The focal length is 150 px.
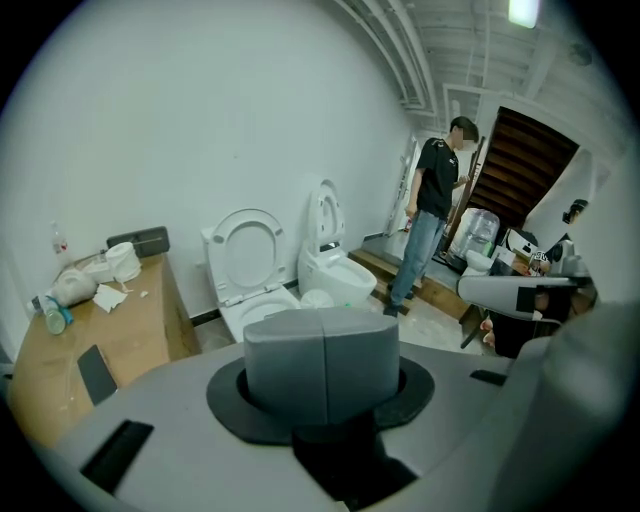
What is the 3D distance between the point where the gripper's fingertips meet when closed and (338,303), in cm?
102.8

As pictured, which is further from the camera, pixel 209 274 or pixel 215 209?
pixel 215 209

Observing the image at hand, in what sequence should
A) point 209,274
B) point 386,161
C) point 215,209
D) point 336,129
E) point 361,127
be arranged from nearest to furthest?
point 209,274, point 215,209, point 336,129, point 361,127, point 386,161

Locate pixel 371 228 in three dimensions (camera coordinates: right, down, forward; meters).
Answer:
(0.791, -0.464, 2.202)

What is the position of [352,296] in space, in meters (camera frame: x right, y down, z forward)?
(0.234, 0.267, 1.037)

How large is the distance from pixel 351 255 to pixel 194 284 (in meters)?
1.721

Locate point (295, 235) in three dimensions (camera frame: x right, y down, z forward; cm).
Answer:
(-19.1, -18.7, 118.4)

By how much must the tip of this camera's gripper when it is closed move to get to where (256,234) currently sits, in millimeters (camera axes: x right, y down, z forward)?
(-282, -160, 515)

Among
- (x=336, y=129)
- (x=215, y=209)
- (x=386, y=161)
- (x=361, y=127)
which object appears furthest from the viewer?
(x=386, y=161)

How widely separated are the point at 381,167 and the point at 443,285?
163.8cm

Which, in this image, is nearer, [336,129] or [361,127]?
[336,129]

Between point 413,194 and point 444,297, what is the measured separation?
1274 mm

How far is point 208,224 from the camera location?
26.87 inches

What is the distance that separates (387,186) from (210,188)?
2.215 metres

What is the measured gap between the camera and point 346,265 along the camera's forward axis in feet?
4.338

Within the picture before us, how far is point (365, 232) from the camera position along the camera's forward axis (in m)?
2.111

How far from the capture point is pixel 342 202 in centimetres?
143.4

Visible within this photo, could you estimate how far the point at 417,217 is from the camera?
1078 mm

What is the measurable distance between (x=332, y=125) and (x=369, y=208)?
116.7 cm

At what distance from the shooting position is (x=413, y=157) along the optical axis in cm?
206.1

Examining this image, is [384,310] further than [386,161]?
No

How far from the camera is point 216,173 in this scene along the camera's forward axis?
23.69 inches

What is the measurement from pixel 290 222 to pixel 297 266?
0.434 meters

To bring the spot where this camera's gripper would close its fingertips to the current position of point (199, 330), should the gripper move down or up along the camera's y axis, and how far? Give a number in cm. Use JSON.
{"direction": "down", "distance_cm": 43.7}

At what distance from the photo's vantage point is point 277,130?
2.297ft

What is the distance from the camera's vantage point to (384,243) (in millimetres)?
2402

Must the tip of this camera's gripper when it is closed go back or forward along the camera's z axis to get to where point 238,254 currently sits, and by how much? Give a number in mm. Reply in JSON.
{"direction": "forward", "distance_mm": 481}
